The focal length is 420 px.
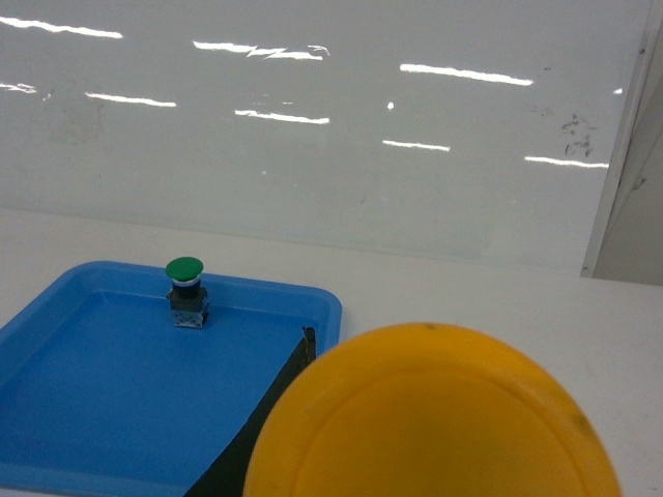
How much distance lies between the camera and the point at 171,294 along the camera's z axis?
44.9 centimetres

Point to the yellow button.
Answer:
(435,424)

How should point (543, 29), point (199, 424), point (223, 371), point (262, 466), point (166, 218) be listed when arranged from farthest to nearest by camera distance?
1. point (166, 218)
2. point (543, 29)
3. point (223, 371)
4. point (199, 424)
5. point (262, 466)

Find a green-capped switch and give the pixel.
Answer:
(186,291)

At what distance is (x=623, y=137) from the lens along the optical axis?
59.8 centimetres

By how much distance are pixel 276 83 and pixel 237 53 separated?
0.07 meters

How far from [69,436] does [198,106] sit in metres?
0.46

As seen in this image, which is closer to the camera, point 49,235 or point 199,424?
point 199,424

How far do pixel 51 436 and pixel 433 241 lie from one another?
0.52 meters

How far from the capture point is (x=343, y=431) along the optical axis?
68mm

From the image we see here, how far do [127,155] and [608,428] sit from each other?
2.352 feet

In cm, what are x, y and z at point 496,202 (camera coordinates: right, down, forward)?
(24.0, -8.8, 63.2)

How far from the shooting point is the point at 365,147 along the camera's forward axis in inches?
24.35

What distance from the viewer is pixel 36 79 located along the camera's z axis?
24.47 inches

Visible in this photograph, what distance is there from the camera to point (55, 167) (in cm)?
65.7

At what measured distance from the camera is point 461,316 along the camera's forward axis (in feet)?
1.75

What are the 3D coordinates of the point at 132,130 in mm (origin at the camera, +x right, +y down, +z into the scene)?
(-315, -198, 633)

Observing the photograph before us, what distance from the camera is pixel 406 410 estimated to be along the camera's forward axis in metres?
0.07

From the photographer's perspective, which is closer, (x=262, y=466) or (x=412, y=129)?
(x=262, y=466)

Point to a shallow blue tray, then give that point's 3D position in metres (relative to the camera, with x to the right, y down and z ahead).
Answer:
(84, 393), at (-0.236, 0.124, 0.387)
